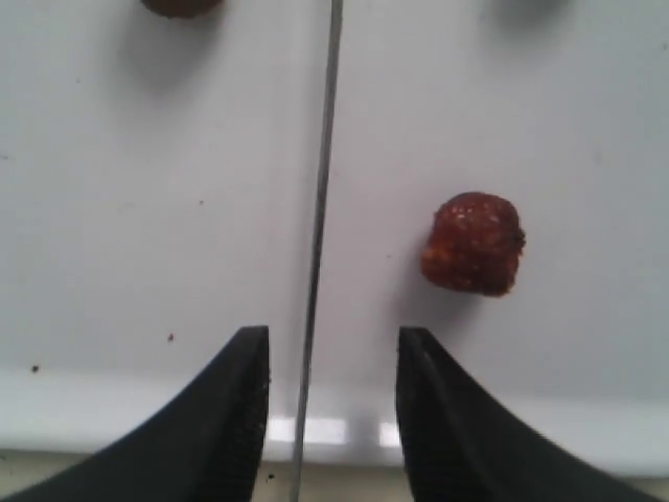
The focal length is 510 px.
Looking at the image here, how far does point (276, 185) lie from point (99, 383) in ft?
0.251

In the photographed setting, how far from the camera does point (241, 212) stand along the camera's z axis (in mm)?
137

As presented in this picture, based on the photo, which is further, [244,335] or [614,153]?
[614,153]

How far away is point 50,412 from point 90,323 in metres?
0.028

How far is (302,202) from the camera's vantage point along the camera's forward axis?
137mm

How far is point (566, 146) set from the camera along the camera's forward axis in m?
0.136

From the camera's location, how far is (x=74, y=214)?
13.5cm

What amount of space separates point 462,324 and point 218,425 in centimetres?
9.1

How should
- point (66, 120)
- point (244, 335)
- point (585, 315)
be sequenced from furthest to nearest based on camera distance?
point (585, 315) → point (66, 120) → point (244, 335)

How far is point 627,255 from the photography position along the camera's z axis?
145 mm

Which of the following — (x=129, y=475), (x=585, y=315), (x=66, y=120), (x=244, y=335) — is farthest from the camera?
(x=585, y=315)

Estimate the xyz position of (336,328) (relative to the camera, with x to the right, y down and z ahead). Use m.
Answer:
(0.001, 0.029, 0.147)

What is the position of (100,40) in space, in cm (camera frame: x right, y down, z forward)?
(-5.5, -4.5, 12.5)

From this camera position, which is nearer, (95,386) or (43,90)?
(43,90)

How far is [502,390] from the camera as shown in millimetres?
155

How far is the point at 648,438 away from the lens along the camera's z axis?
158mm

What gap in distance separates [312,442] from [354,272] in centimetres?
5.2

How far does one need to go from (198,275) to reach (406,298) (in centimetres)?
5.8

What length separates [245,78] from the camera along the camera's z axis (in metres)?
0.128

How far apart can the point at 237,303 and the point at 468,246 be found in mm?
65

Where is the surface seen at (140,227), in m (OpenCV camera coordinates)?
(-0.051, 0.000, 0.137)

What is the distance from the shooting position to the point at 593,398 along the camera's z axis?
0.157 meters
